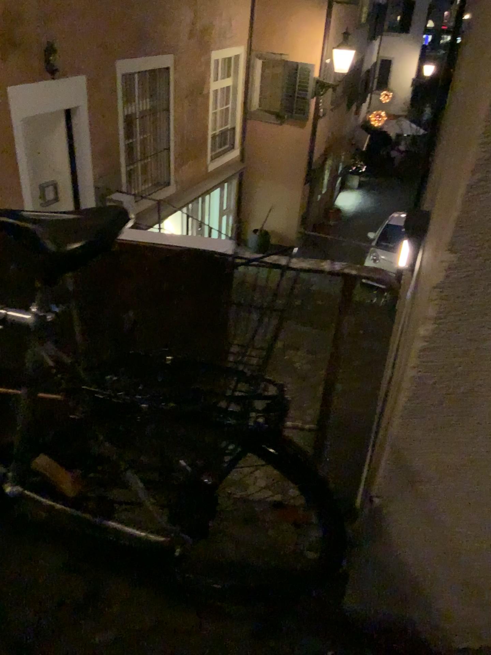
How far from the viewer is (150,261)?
46.9 inches

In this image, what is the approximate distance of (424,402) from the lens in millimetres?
1005

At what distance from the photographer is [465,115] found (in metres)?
0.93

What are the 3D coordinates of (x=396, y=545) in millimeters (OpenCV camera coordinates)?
(337, 498, 1205)

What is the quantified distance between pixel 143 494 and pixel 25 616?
0.52 m

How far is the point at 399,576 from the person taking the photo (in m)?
1.25

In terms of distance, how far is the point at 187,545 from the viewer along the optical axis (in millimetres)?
1521

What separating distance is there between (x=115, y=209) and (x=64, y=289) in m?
0.49

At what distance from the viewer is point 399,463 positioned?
1095mm

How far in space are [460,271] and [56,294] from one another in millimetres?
864

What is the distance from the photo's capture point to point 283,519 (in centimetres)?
150

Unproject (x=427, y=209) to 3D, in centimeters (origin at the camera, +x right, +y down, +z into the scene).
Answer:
(61, -37, 183)

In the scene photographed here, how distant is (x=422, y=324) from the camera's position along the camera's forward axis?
3.17 ft

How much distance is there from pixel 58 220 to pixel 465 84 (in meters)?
0.75

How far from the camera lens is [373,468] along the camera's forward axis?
1135 mm

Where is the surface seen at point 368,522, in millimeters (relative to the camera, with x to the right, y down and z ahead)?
(275, 447, 1206)
